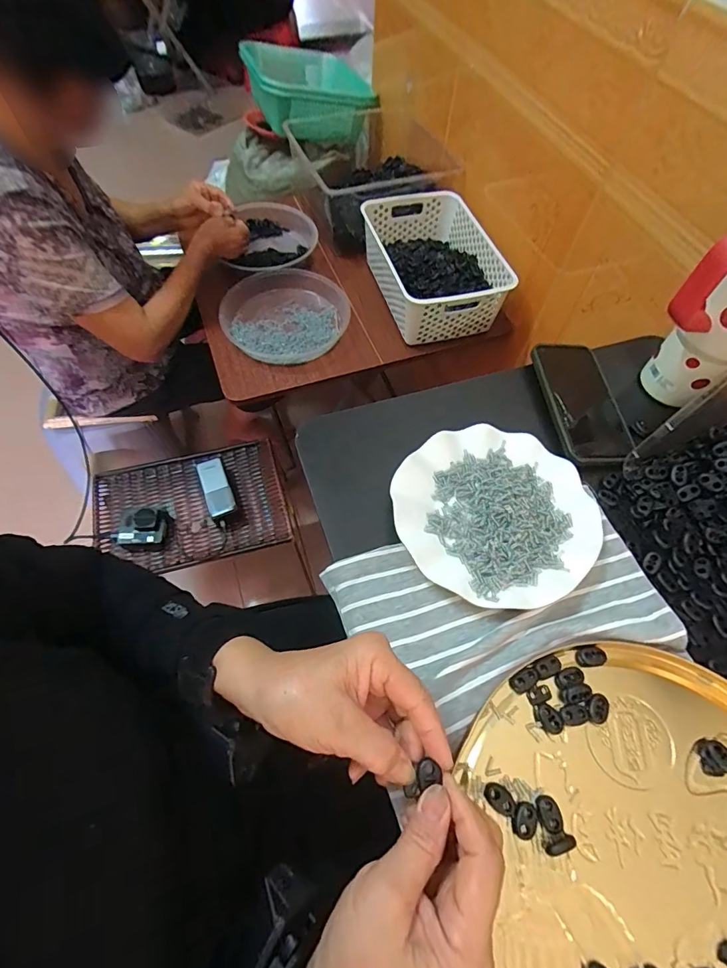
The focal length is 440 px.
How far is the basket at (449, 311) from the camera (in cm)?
85.4
